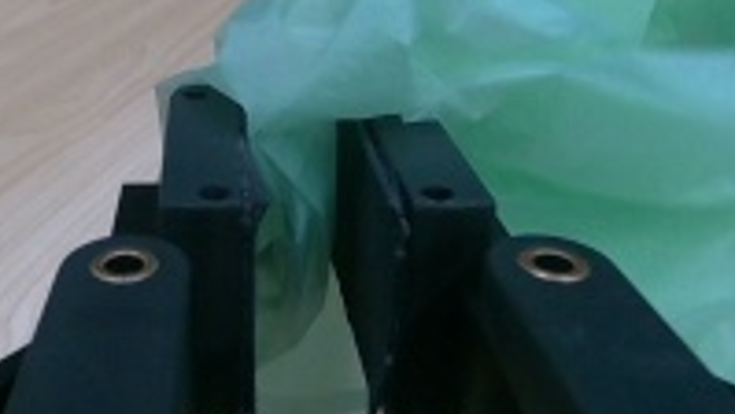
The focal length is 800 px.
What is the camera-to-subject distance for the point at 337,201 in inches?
4.19

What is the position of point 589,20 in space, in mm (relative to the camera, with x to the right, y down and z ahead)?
(32, -27, 122)

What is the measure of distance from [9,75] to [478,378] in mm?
317

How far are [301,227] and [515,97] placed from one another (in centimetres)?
3.3

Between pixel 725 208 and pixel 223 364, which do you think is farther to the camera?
pixel 725 208

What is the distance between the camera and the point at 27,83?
0.340m

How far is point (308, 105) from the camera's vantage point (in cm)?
10.0

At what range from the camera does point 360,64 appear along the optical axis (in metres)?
0.099

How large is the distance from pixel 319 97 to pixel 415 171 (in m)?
0.018

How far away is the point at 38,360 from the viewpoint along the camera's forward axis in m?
0.060

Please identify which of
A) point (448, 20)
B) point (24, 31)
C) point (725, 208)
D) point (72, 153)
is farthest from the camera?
point (24, 31)

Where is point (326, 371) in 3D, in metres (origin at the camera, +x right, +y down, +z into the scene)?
(-0.007, 0.026, 0.131)

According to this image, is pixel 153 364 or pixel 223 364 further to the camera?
pixel 223 364

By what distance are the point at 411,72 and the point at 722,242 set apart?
0.059m

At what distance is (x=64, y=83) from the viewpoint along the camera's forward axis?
0.343m

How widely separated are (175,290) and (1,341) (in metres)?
0.222

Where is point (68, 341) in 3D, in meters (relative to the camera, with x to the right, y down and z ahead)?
(-0.024, 0.011, 0.062)

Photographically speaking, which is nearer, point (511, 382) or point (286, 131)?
point (511, 382)

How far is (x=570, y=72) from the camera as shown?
10.9cm

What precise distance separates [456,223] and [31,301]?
0.752 feet

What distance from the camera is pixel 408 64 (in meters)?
0.101

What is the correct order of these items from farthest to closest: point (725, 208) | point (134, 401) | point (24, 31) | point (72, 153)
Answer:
point (24, 31) → point (72, 153) → point (725, 208) → point (134, 401)

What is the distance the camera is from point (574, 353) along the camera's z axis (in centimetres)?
6.8
